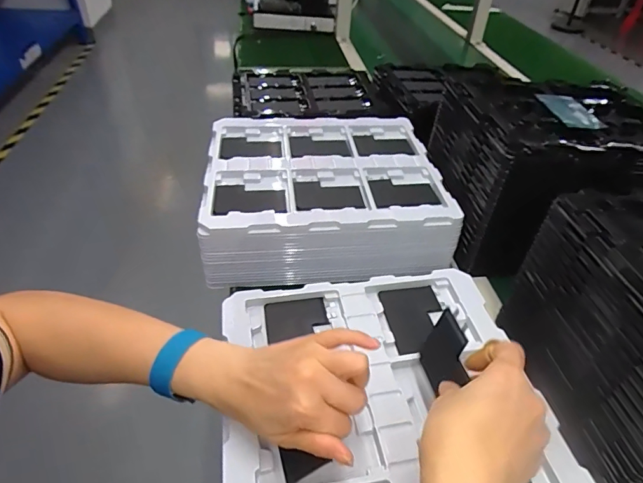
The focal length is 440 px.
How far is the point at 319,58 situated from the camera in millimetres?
1359

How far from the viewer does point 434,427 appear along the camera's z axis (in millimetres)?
255

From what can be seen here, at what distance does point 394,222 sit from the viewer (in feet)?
1.721

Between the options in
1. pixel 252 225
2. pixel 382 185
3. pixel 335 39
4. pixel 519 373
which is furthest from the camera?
pixel 335 39

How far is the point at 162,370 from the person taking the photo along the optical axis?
1.147 ft

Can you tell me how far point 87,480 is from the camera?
800 mm

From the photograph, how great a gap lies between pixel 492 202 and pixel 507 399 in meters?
0.303

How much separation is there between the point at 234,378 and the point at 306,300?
6.12 inches

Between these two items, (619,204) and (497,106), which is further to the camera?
(497,106)

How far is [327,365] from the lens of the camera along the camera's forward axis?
345 mm

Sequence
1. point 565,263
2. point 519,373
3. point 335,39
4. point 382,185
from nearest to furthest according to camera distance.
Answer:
1. point 519,373
2. point 565,263
3. point 382,185
4. point 335,39

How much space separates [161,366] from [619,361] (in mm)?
365

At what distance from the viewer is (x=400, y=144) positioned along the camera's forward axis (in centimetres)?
69.1

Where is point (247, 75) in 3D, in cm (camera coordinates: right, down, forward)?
(-14.6, -32.9, 87.3)

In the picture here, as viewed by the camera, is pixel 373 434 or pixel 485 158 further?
pixel 485 158

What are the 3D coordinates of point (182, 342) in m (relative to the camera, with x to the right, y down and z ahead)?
(-0.114, 0.082, 0.362)

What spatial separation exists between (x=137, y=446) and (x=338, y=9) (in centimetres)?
130.5

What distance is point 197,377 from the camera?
1.122 feet

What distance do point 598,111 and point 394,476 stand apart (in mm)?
562

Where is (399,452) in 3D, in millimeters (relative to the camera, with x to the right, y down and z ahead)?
(62, 168, 344)

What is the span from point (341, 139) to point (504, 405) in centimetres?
51.8

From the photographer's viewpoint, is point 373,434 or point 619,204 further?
point 619,204

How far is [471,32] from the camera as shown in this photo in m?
1.366
